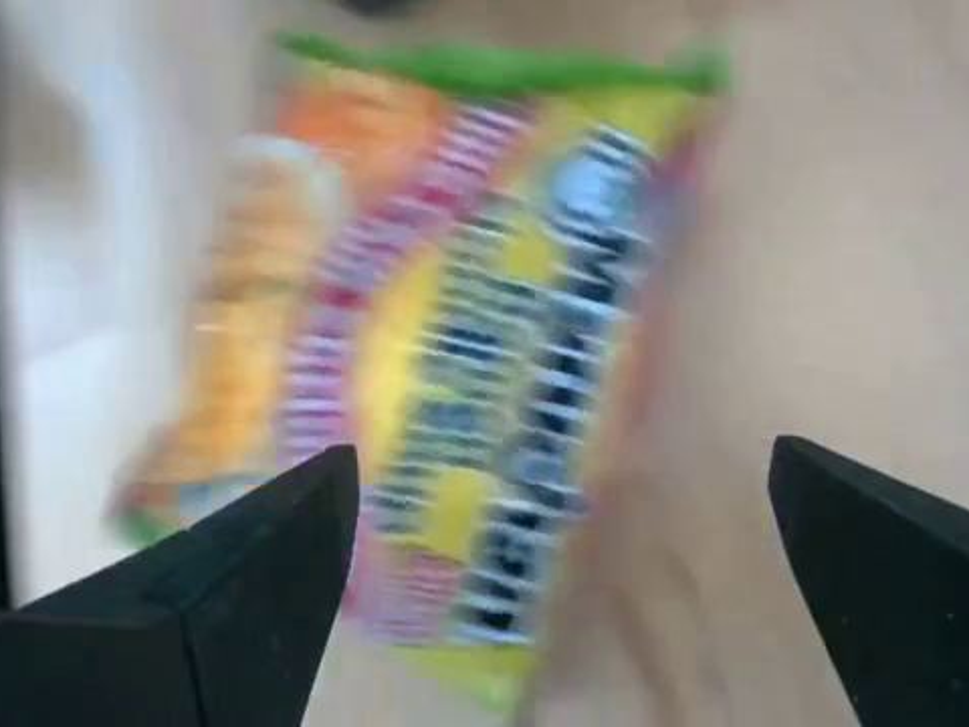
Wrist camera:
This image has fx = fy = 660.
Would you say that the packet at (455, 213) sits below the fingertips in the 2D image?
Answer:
No.
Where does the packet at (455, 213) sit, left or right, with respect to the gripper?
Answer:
left
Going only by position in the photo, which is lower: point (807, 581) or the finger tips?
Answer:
Point (807, 581).
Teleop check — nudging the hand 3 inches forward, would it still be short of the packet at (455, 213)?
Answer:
No.
